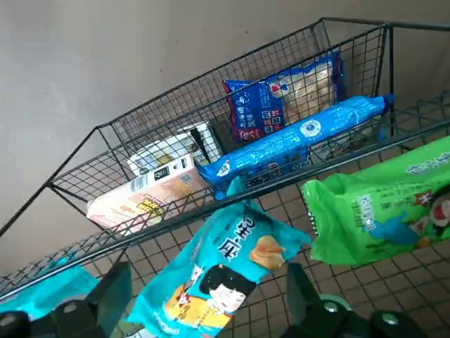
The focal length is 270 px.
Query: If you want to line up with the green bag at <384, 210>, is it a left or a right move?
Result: right
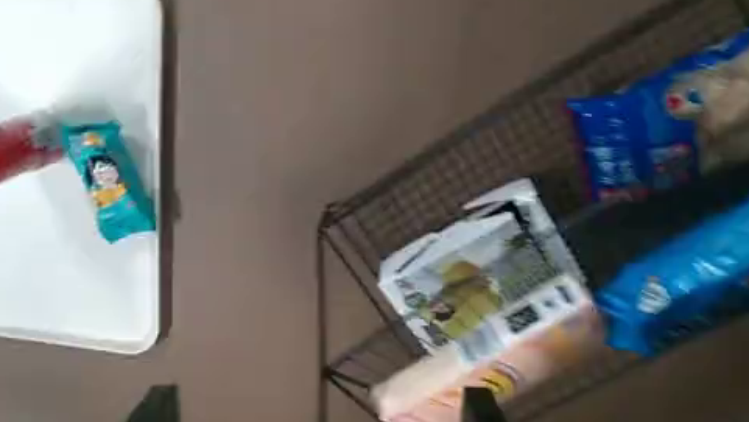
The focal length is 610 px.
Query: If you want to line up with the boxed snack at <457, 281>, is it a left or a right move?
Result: right
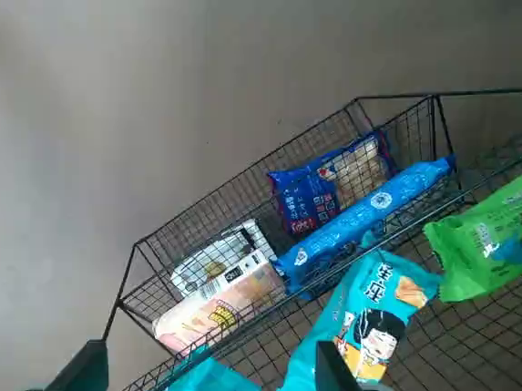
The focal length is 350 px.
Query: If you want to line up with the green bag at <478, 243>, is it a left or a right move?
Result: right
